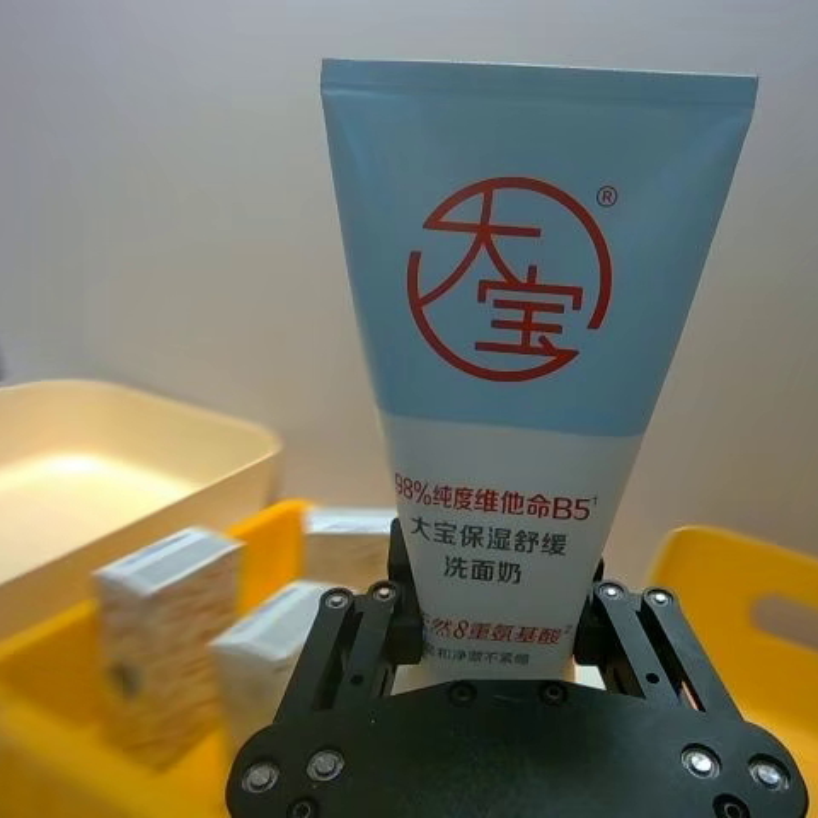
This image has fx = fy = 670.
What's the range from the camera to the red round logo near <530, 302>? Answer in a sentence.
The red round logo near <530, 302> sits about 0.122 m away.
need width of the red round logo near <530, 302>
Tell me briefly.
Probably around 0.036 m.
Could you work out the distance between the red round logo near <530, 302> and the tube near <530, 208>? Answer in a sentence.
It's about 0.017 m.
